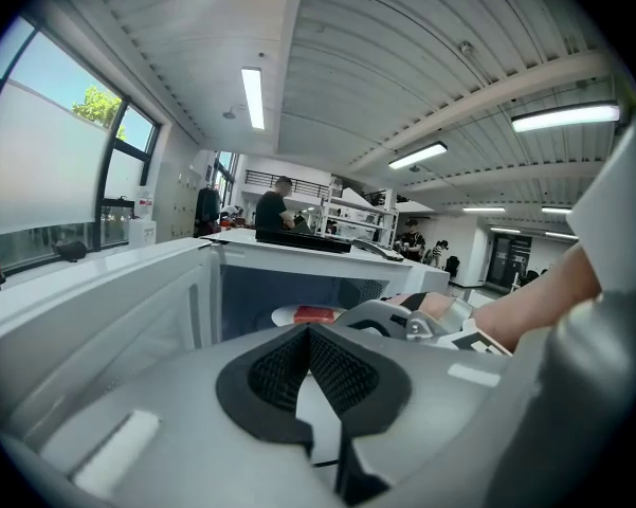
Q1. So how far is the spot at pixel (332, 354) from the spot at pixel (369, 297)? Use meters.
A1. About 0.26 m.

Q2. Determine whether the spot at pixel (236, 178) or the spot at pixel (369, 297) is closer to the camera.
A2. The spot at pixel (369, 297).

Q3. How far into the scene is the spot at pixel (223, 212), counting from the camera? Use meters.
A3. About 3.46 m.

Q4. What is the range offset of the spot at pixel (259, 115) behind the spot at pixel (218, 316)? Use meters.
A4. About 1.38 m.

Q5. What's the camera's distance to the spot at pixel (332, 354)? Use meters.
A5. About 0.08 m.

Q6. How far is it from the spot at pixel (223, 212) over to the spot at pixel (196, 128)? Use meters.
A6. About 1.97 m.

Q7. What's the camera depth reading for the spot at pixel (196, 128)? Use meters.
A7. About 2.13 m.

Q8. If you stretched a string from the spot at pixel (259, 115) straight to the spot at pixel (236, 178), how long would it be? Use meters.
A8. About 2.88 m.

